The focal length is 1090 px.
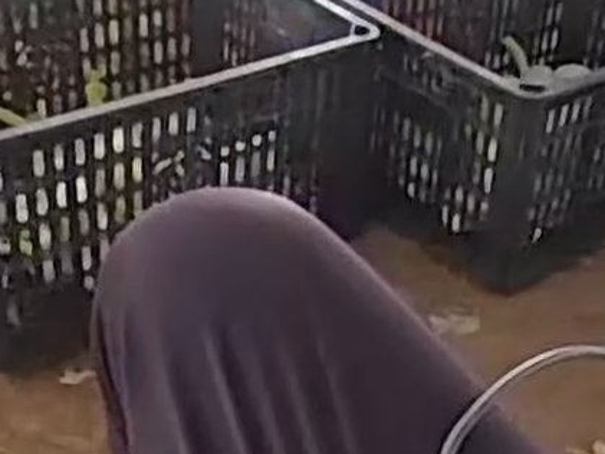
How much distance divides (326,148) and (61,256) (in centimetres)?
28.7

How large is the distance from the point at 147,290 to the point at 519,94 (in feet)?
1.991

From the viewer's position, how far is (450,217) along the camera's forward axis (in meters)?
1.096

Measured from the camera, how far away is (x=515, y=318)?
1.056 meters

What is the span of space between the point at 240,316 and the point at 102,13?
32.87 inches

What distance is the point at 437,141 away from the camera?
1.087 m

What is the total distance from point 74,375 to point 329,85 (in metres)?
0.357

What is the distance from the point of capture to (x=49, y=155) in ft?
2.823

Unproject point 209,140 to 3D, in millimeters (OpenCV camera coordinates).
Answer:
(-83, -77, 974)

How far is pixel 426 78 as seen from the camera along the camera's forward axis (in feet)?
3.464

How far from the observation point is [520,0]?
128.3 cm

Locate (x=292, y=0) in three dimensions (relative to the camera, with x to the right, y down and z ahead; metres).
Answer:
(-0.010, -0.237, 1.147)

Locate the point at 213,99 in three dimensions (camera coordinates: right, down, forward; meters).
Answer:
(-0.079, -0.113, 0.980)

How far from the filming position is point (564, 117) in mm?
1000

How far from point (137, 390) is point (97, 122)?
0.491 m

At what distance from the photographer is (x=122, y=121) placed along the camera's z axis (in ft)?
2.927

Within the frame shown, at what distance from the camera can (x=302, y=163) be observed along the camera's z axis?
3.519ft
